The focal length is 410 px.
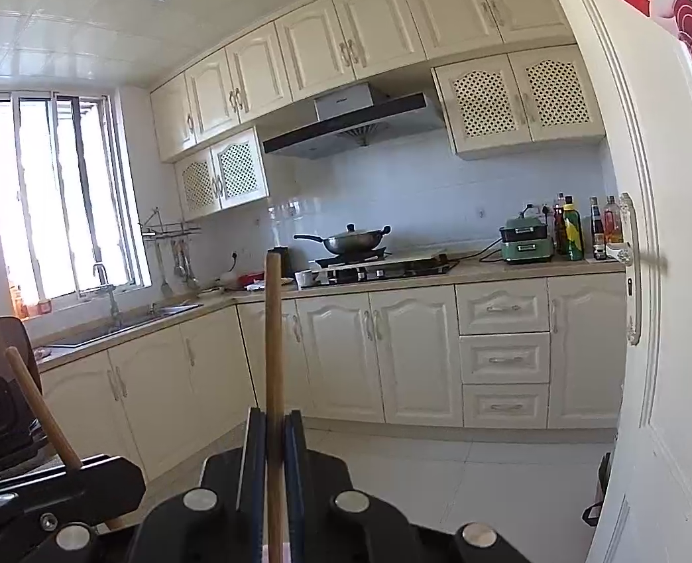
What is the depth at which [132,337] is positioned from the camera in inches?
62.25

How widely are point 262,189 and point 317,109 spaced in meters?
0.596

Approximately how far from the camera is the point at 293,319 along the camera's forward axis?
2.066 m

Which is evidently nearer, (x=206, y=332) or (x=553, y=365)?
(x=553, y=365)

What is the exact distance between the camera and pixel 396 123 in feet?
6.210

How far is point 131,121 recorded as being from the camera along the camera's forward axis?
2.306 metres

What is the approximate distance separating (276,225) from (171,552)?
266.5 cm

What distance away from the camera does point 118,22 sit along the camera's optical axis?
5.036 feet

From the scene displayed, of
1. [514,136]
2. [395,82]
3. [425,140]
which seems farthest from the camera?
[425,140]

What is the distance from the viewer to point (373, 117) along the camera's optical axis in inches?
70.58

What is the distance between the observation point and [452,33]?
1592mm

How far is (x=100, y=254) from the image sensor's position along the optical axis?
83.43 inches

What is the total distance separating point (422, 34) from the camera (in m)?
1.651

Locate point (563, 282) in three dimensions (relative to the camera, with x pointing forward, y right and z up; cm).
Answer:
(146.8, 87.4, 1.5)

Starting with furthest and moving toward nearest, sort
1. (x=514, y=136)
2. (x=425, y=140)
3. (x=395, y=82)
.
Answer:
(x=425, y=140)
(x=395, y=82)
(x=514, y=136)

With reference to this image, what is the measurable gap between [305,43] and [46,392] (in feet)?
6.700

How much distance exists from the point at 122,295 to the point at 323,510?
240.3cm

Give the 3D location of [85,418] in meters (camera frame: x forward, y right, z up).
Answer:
(1.311, -1.014, -0.536)

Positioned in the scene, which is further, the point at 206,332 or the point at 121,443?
the point at 206,332

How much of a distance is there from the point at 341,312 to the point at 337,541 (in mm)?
1872

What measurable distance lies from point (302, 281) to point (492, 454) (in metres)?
1.300

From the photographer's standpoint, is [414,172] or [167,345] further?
[414,172]

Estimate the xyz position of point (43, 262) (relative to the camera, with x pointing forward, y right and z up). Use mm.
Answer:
(1783, -1622, 142)
